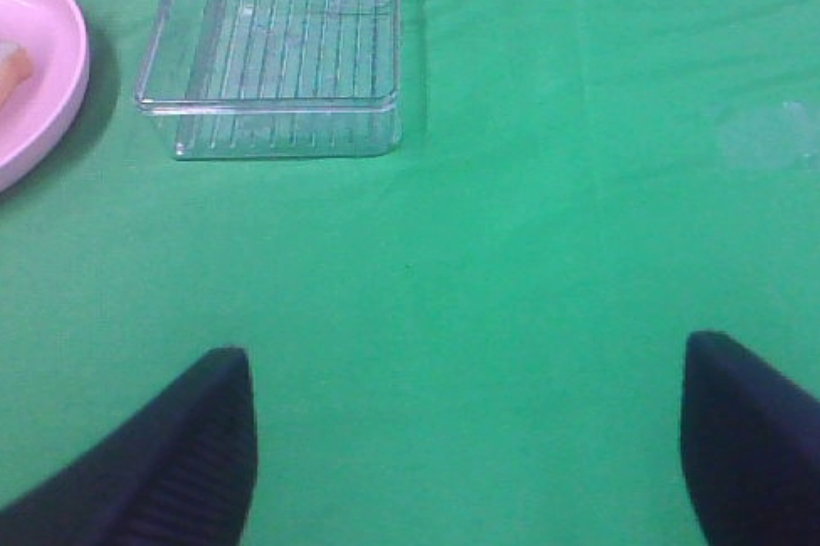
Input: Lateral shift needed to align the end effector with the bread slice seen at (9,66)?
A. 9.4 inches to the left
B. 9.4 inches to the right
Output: A.
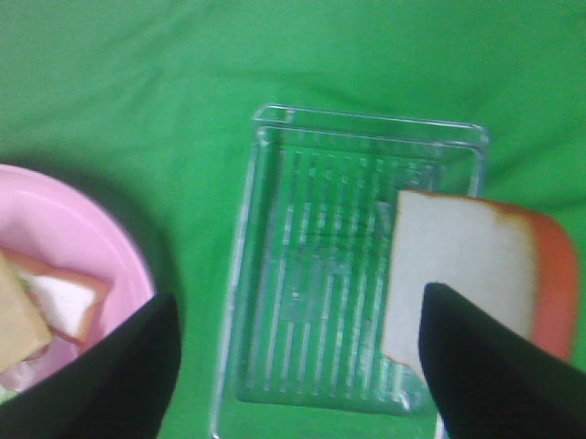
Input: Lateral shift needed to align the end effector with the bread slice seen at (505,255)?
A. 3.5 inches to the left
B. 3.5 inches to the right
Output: B.
